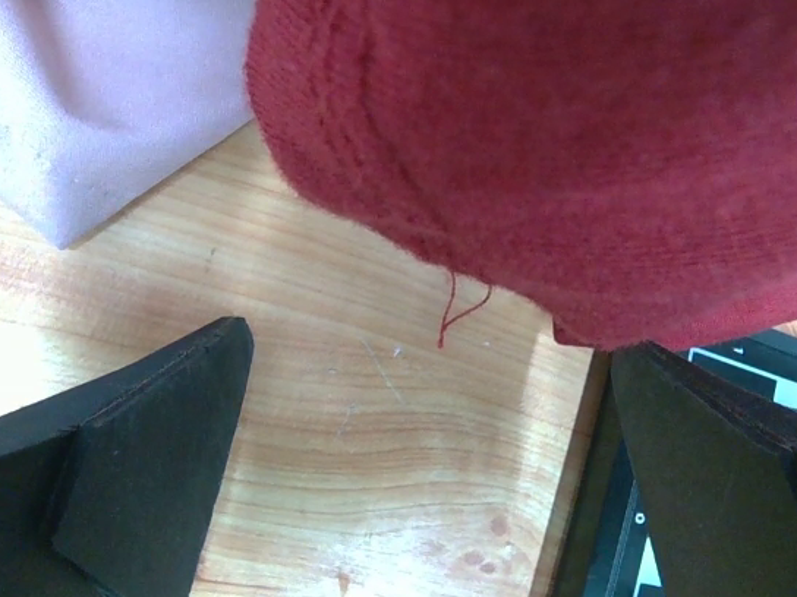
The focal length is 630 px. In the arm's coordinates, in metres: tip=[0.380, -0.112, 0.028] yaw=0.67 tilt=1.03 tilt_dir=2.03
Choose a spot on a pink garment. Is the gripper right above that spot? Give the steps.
Pink garment: at (38, 24)
Going straight down, the gripper lands at: (407, 342)
Gap right in the image ≈ -0.086 m
Gap up in the image ≈ 0.063 m
Image right, in the arm's axes = (cos(yaw), sin(yaw)) = (cos(0.67), sin(0.67)) = (0.784, 0.621)
Image up, in the arm's axes = (-sin(yaw), cos(yaw)) = (-0.621, 0.784)
Move = gap right * image right + gap up * image up = -0.086 * (0.784, 0.621) + 0.063 * (-0.621, 0.784) = (-0.107, -0.004) m
Goal = tip + move = (0.380, -0.112) + (-0.107, -0.004) = (0.273, -0.116) m
Distance to move = sqrt((-0.107)^2 + (-0.004)^2) = 0.107 m
Lined up (within 0.02 m)? 0.107 >= 0.02, so no
